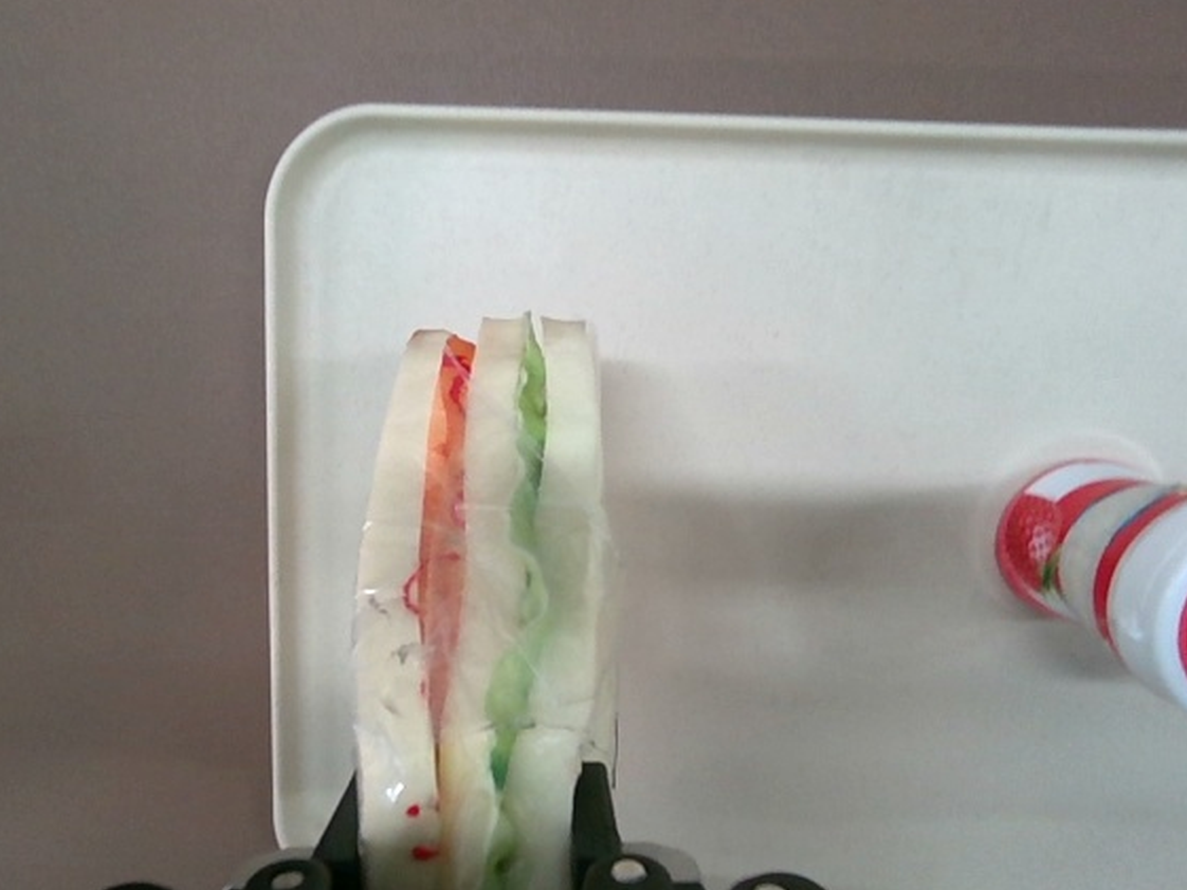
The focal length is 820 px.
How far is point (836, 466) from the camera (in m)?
0.255
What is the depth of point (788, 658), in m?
0.267
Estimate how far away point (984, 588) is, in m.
0.258
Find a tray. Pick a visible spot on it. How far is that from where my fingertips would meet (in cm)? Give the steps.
Where the fingertips would meet: at (472, 767), depth ~ 16.3 cm
Tray: at (862, 322), depth ~ 24.6 cm
Forward = object depth - fingertip depth = 24.6 - 16.3 = 8.3 cm
Right of the fingertips ~ 11.1 cm
Down from the fingertips ~ -10.7 cm
Distance = sqrt(forward**2 + right**2 + down**2) = sqrt(8.3**2 + 11.1**2 + (-10.7)**2) = 17.5 cm
